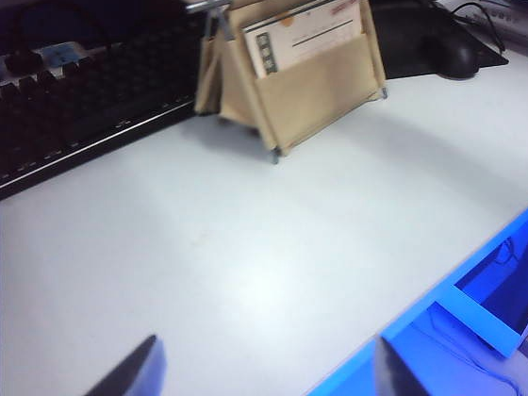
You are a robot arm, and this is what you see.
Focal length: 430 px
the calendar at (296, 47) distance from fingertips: 0.348 meters.
